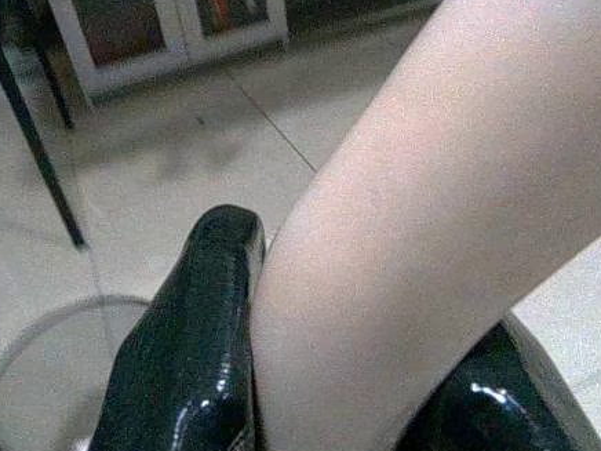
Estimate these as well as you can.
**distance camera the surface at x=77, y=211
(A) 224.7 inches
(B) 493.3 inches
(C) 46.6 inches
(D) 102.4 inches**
C

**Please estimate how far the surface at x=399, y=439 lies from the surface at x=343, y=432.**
0.3 inches.

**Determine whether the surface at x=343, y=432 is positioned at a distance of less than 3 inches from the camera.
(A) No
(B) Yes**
B

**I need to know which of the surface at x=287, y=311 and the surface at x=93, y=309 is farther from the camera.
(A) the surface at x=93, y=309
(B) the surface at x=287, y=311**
A

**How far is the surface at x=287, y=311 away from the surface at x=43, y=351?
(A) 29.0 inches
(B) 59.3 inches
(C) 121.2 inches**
A

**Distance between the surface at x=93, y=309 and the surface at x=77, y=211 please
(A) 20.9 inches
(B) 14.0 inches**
A

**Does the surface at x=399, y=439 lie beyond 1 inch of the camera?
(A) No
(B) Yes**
B

